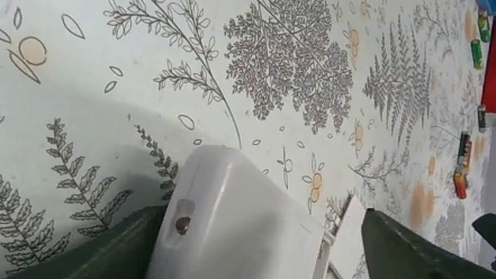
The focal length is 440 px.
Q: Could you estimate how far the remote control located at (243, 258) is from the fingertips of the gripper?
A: approx. 15mm
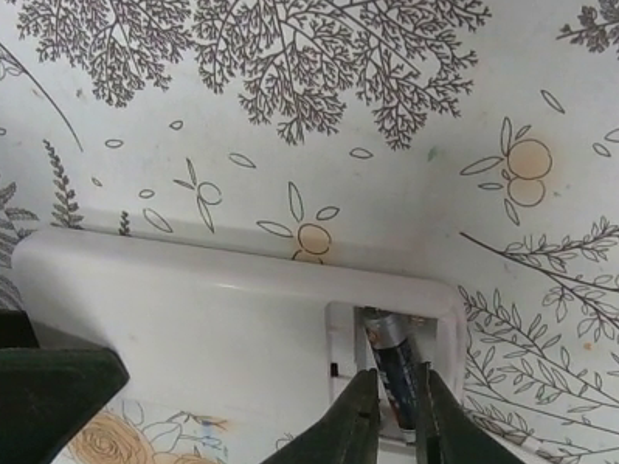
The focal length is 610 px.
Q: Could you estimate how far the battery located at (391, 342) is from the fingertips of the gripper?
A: approx. 14mm
